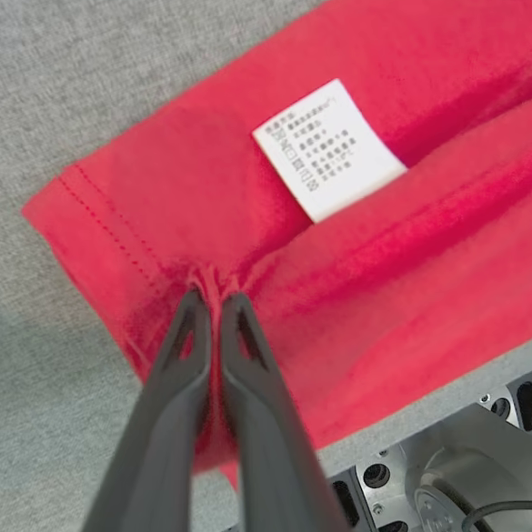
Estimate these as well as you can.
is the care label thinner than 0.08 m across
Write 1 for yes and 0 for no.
1
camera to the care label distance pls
Around 0.129 m.
